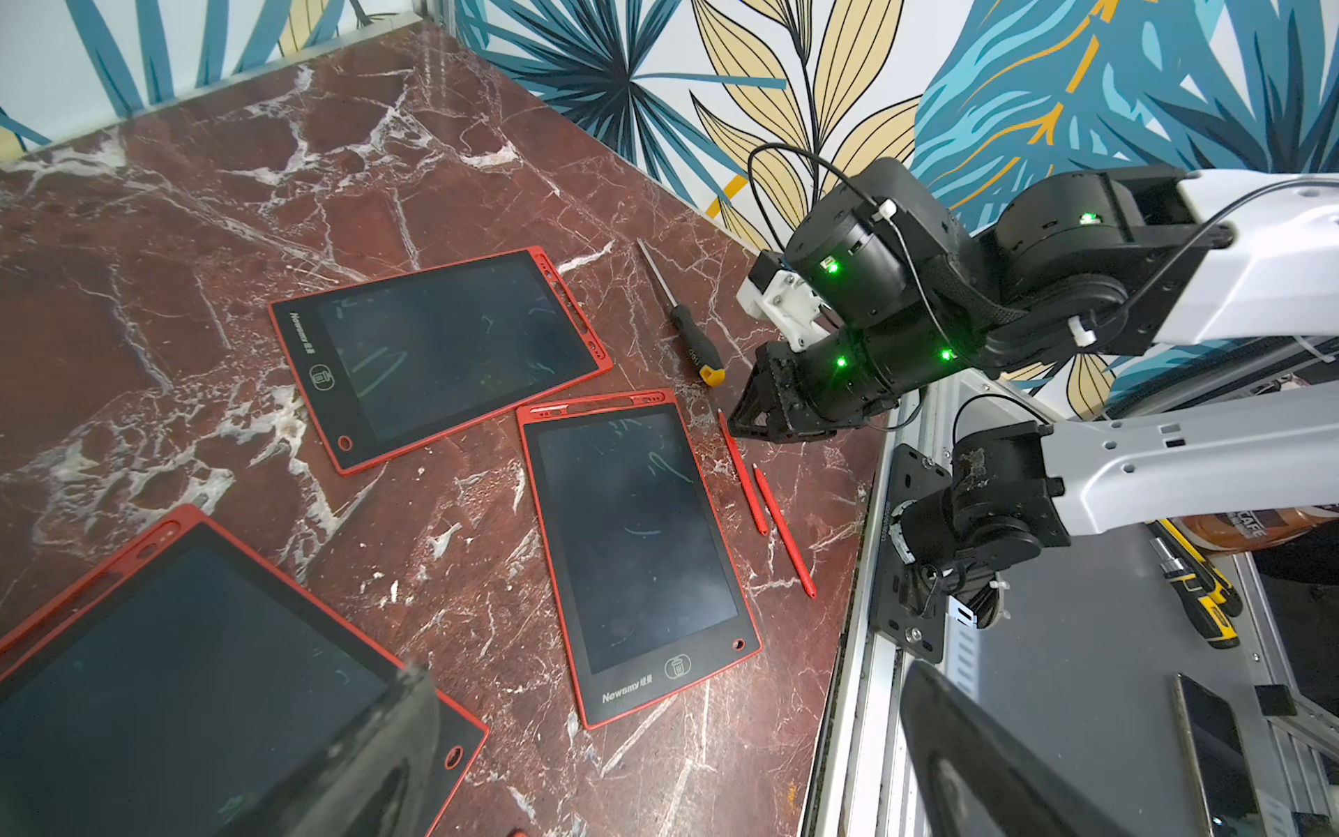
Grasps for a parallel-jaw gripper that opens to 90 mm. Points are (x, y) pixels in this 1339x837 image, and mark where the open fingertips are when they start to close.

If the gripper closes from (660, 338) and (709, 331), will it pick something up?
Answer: Yes

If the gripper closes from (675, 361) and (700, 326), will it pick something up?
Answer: Yes

